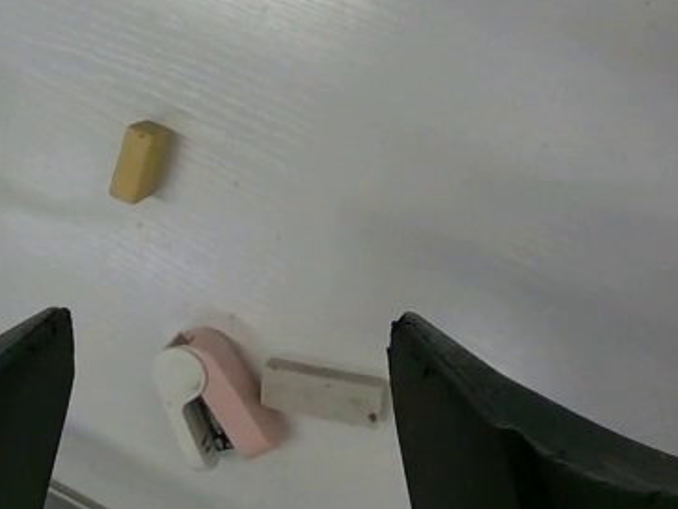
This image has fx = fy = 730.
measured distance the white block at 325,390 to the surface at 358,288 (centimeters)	4.8
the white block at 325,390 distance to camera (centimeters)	32.7
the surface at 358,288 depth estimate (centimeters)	32.2
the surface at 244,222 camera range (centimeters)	32.2
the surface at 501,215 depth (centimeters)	30.3
